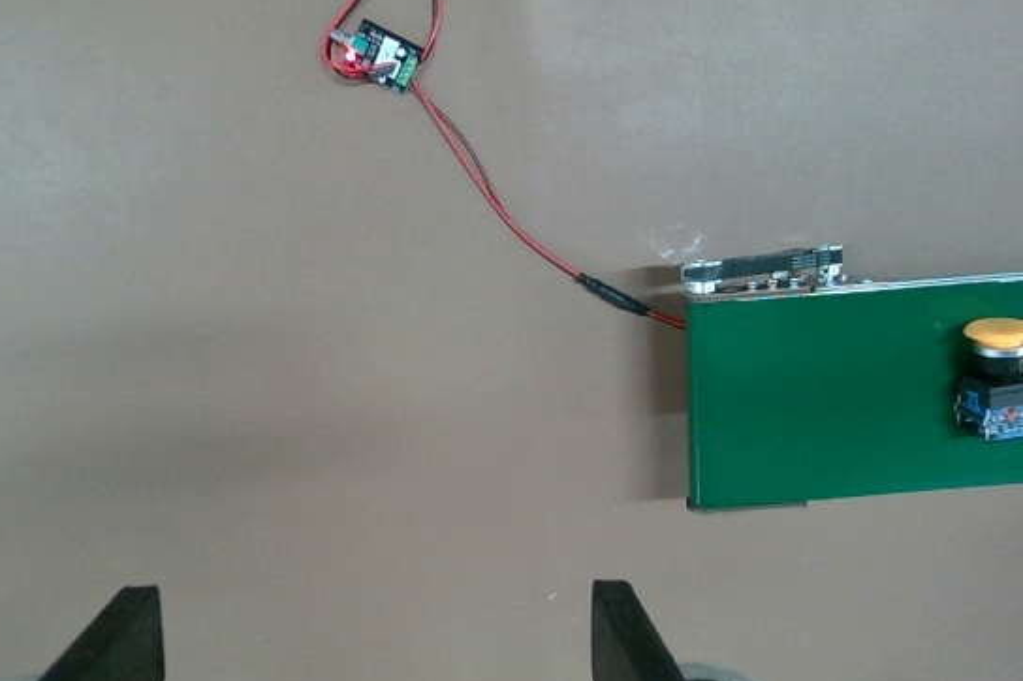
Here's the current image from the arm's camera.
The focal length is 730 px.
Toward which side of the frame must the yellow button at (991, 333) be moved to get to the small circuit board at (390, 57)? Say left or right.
Left.
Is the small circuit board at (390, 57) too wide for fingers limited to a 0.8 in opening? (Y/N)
Y.
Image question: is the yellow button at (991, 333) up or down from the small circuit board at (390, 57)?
Down.
